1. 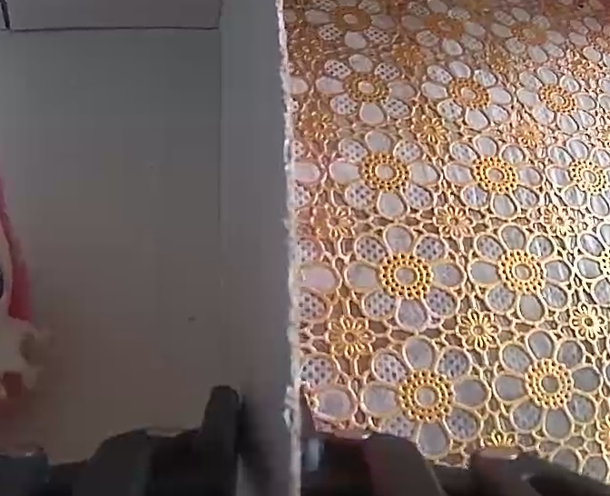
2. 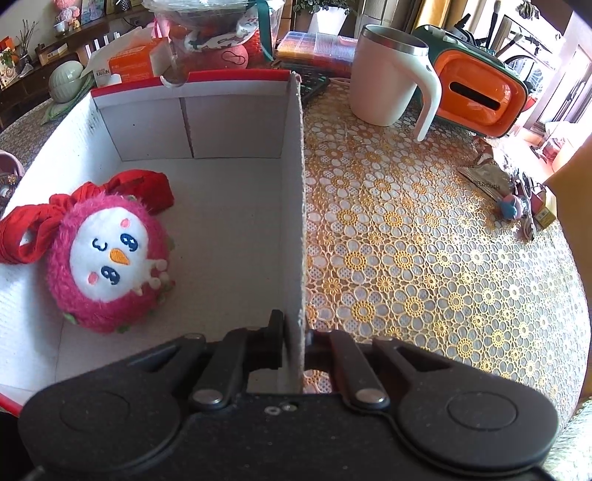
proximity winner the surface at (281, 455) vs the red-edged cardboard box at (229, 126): The surface at (281, 455)
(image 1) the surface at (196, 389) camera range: 17.6 centimeters
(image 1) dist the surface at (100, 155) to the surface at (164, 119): 2.7 centimeters
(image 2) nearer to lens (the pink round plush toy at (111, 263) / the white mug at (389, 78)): The pink round plush toy
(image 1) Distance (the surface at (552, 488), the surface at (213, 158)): 17.7 centimeters
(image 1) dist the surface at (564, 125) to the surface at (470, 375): 11.3 centimeters
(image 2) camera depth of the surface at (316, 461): 3.7 centimeters
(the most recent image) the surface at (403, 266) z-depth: 20.4 centimeters
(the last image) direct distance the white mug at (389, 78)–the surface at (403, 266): 19.1 centimeters
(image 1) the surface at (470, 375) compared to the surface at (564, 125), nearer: The surface at (470, 375)
